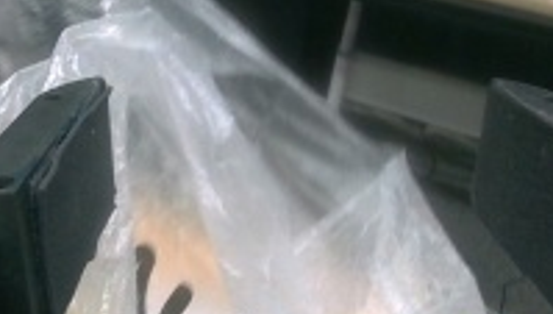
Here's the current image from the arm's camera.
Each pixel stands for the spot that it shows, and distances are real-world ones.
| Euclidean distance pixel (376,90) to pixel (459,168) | 17.3 inches |
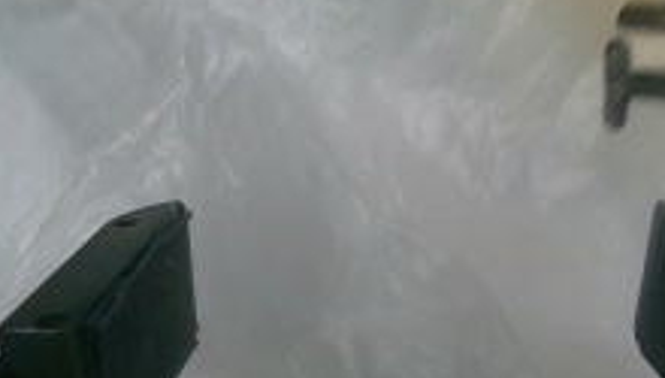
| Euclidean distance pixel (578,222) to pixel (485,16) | 2.8 inches |
